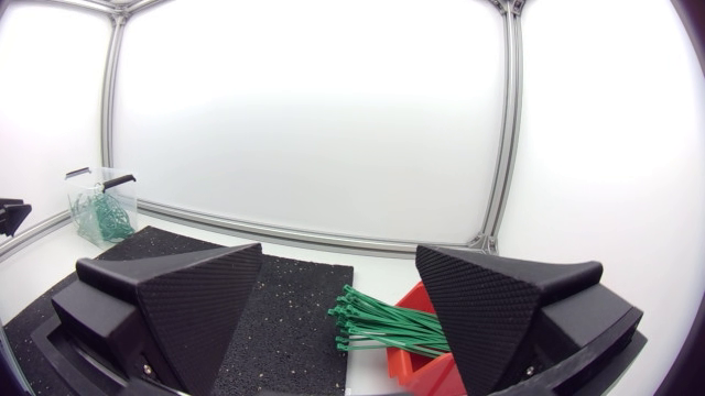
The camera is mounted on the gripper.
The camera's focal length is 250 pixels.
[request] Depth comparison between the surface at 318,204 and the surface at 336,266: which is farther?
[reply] The surface at 318,204, I'd say.
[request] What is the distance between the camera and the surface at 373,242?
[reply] Approximately 62.9 centimeters.
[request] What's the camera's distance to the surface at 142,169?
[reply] 67.6 centimeters or so.
